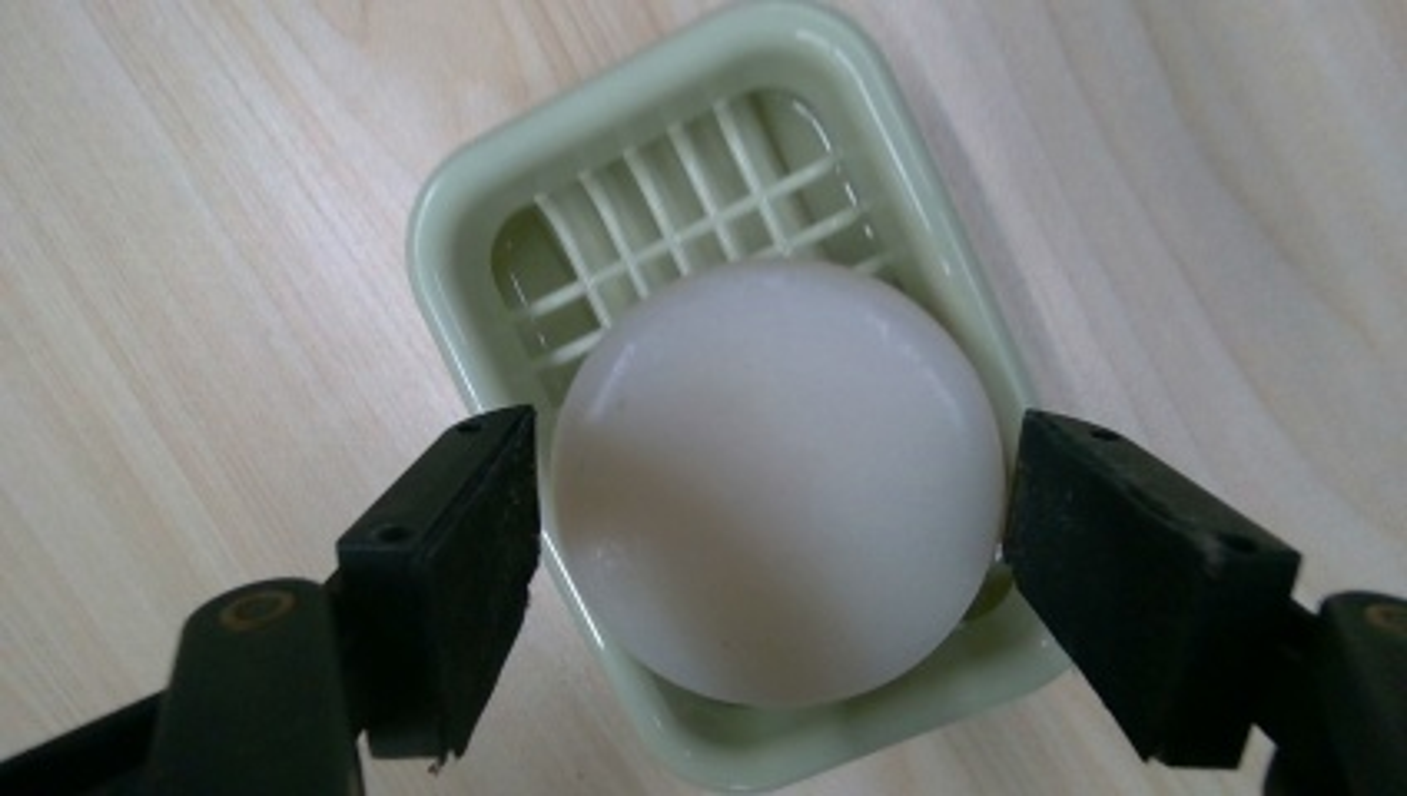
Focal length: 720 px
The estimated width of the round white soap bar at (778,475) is 4.9 centimetres.
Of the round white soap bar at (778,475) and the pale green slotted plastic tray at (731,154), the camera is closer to the round white soap bar.
